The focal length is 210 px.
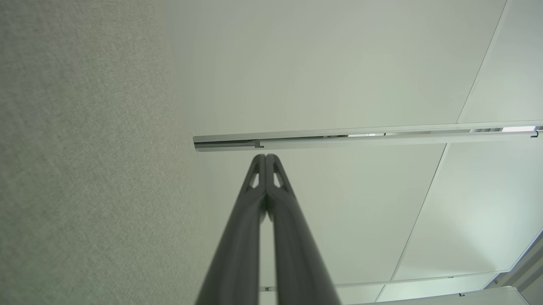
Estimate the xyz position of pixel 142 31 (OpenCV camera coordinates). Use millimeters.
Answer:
(-165, -165, 255)

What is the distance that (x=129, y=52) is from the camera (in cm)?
22.4

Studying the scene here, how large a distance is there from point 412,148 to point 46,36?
33.72 inches

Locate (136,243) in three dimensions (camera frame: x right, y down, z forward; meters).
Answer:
(-0.146, 0.091, 0.219)

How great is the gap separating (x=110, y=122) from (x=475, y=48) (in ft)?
2.814

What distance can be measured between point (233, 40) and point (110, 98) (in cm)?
41.4

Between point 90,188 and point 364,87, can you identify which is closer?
point 90,188

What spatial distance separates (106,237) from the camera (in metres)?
0.178

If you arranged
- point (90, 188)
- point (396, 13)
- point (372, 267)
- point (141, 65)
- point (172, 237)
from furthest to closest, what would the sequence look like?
point (372, 267) → point (396, 13) → point (172, 237) → point (141, 65) → point (90, 188)

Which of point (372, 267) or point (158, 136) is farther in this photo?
point (372, 267)

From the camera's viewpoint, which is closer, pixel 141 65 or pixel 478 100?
pixel 141 65

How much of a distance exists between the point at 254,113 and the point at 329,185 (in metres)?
0.382

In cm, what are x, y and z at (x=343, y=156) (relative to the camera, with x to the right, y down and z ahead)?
(24.8, -1.2, 70.0)

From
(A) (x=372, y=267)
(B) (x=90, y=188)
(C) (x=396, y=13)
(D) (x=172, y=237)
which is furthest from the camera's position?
(A) (x=372, y=267)

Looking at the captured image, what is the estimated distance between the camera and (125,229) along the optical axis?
20.4cm

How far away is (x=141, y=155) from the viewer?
237mm

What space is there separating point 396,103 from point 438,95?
0.133 meters

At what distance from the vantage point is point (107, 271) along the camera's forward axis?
0.177m

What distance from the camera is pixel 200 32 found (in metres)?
0.510

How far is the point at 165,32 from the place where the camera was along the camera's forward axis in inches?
13.34

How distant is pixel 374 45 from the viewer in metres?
0.528

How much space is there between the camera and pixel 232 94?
1.948 feet

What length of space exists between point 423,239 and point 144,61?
1227 mm
